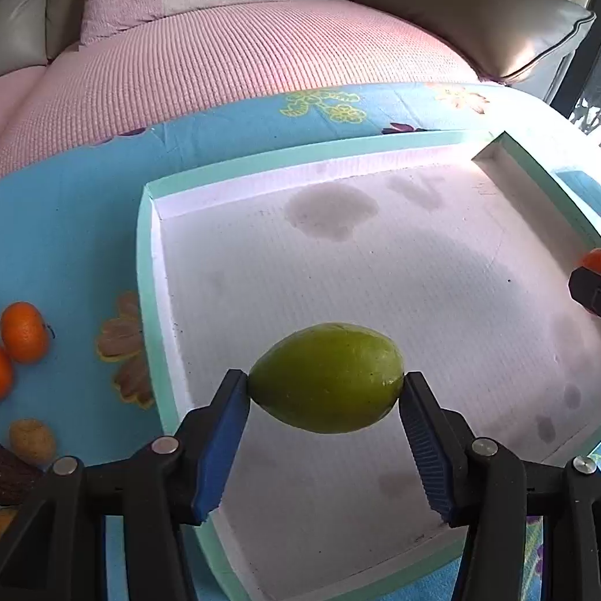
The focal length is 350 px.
The true length of the green fruit at (329,376), not its pixel size, is 5.1 cm.
Seen from the camera, the tray at (444,240) lies at a depth of 22.1 cm.
In reality, the green fruit at (329,376) is 3.6 cm wide.
Taking depth into account, the green fruit at (329,376) and the orange at (24,334) are 16.4 cm apart.
